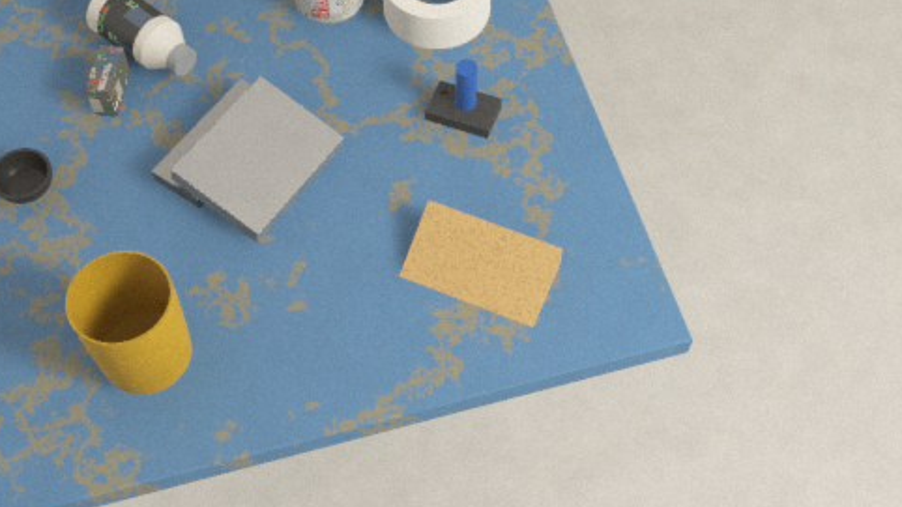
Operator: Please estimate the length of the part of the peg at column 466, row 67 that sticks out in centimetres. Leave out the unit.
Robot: 5.6
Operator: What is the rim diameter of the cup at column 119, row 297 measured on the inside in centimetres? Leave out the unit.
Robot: 8.3
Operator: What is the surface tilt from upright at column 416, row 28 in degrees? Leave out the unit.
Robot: 0
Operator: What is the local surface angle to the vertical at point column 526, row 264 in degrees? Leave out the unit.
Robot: 66
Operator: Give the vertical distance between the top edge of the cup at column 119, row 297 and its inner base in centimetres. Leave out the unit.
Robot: 10.2
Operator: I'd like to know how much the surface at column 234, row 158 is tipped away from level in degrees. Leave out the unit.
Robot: 13
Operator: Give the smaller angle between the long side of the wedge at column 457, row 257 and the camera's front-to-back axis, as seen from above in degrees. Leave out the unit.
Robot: 68
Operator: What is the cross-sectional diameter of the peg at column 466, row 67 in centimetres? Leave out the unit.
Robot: 2.1
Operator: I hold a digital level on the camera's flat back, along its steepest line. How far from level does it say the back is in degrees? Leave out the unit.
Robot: 29
